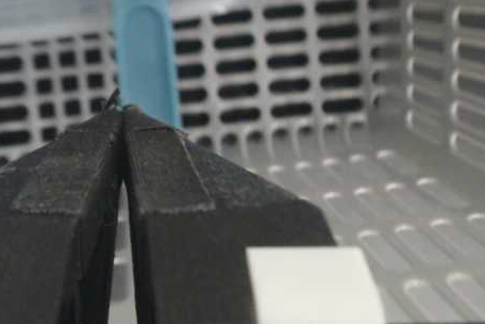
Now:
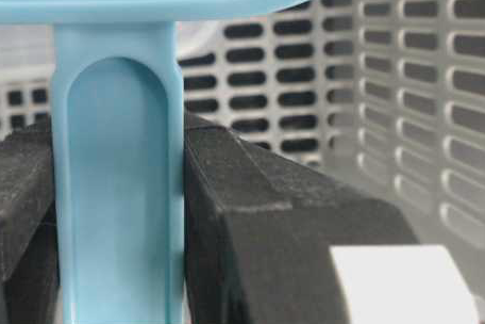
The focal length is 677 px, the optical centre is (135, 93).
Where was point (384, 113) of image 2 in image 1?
[436, 67]
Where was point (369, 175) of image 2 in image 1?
[419, 133]
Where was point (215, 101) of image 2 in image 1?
[252, 61]
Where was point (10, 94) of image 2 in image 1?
[35, 56]
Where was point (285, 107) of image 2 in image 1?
[327, 65]
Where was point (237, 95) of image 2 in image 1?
[276, 54]
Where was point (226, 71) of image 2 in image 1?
[263, 29]
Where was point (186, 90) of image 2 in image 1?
[221, 49]
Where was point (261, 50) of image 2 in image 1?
[301, 6]
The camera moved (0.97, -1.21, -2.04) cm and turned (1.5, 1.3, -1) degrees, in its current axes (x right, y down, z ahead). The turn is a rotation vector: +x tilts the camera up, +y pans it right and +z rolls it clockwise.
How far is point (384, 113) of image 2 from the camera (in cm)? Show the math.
In image 1: (436, 67)
Lens distortion: small
Corrected for the turn = (436, 67) rotated by (-1.5, -1.3, 1) degrees = (418, 90)
Parallax in x = 418 - 384 = 34 px
Pixels from centre = 418 - 135 = 283 px
Depth = (focal length × move right - pixels from centre × move ahead) / parallax = (677 × 0.97 - 283 × (-2.04)) / 34 = (656.69 - (-577.32)) / 34 = 1234.01 / 34 = 36.3 cm
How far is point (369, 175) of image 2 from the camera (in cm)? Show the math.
In image 1: (419, 133)
Lens distortion: small
Corrected for the turn = (419, 133) rotated by (-1.5, -1.3, 1) degrees = (401, 155)
Parallax in x = 401 - 369 = 32 px
Pixels from centre = 401 - 135 = 266 px
Depth = (focal length × move right - pixels from centre × move ahead) / parallax = (677 × 0.97 - 266 × (-2.04)) / 32 = (656.69 - (-542.64)) / 32 = 1199.33 / 32 = 37.5 cm
